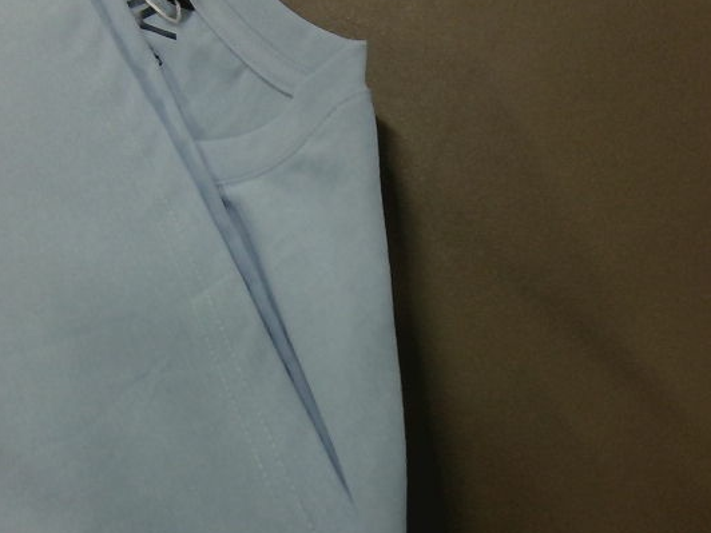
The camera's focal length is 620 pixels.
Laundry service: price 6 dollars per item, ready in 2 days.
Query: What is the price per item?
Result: 6 dollars
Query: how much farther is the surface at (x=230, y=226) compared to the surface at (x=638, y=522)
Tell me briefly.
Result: 0.043 m more distance.
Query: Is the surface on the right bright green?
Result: No, the surface on the right is brown.
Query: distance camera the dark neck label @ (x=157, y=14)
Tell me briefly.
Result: Maybe 0.253 m.
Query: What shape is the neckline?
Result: The neckline is curved.
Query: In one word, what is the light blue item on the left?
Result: Shirt
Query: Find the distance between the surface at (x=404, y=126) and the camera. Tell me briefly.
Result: 0.223 m.
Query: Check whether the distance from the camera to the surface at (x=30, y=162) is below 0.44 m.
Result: Yes
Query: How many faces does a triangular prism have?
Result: Five faces
